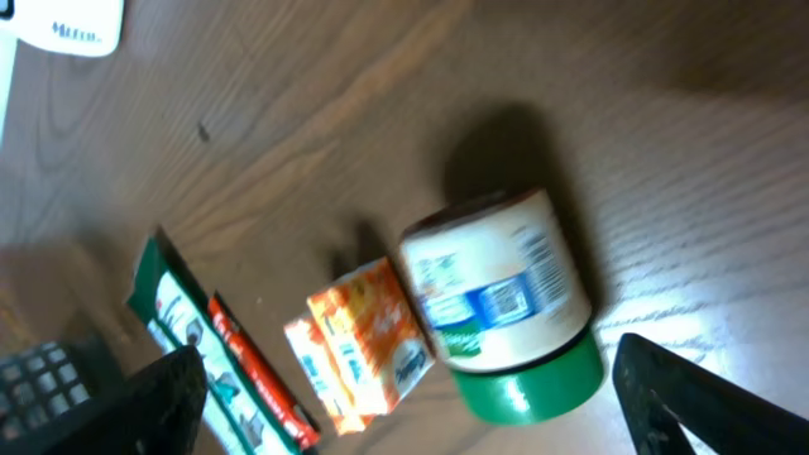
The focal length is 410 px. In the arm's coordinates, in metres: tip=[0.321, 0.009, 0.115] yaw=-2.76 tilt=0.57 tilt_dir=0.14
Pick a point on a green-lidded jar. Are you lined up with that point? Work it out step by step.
Green-lidded jar: at (496, 286)
Spot straight below the gripper: (503, 272)
Offset right in the picture ≈ -0.002 m
Offset up in the picture ≈ -0.006 m
Picture right, in the arm's axes = (cos(yaw), sin(yaw)) = (cos(-2.76), sin(-2.76)) = (-0.928, -0.372)
Picture up, in the arm's axes = (-sin(yaw), cos(yaw)) = (0.372, -0.928)
Move = offset right · picture right + offset up · picture up = -0.002 · (-0.928, -0.372) + (-0.006) · (0.372, -0.928) = (0.000, 0.006) m
Goal = tip + move = (0.321, 0.009) + (0.000, 0.006) = (0.321, 0.015) m
Length of the move = √(0.000² + 0.006²) = 0.006 m
Lined up (within 0.02 m)? 0.006 < 0.02, so yes
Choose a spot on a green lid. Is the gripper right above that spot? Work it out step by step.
Green lid: at (521, 397)
Spot straight below the gripper: (503, 272)
Offset right in the picture ≈ 0.012 m
Offset up in the picture ≈ -0.049 m
Picture right, in the arm's axes = (cos(yaw), sin(yaw)) = (cos(-2.76), sin(-2.76)) = (-0.928, -0.372)
Picture up, in the arm's axes = (-sin(yaw), cos(yaw)) = (0.372, -0.928)
Move = offset right · picture right + offset up · picture up = 0.012 · (-0.928, -0.372) + (-0.049) · (0.372, -0.928) = (-0.029, 0.041) m
Goal = tip + move = (0.321, 0.009) + (-0.029, 0.041) = (0.292, 0.050) m
Length of the move = √((-0.029)² + 0.041²) = 0.050 m
Lined up (within 0.02 m)? 0.050 ≥ 0.02, so no
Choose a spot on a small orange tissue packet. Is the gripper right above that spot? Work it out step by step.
Small orange tissue packet: at (360, 309)
Spot straight below the gripper: (503, 272)
Offset right in the picture ≈ -0.081 m
Offset up in the picture ≈ -0.046 m
Picture right, in the arm's axes = (cos(yaw), sin(yaw)) = (cos(-2.76), sin(-2.76)) = (-0.928, -0.372)
Picture up, in the arm's axes = (-sin(yaw), cos(yaw)) = (0.372, -0.928)
Move = offset right · picture right + offset up · picture up = -0.081 · (-0.928, -0.372) + (-0.046) · (0.372, -0.928) = (0.058, 0.073) m
Goal = tip + move = (0.321, 0.009) + (0.058, 0.073) = (0.379, 0.082) m
Length of the move = √(0.058² + 0.073²) = 0.093 m
Lined up (within 0.02 m)? 0.093 ≥ 0.02, so no
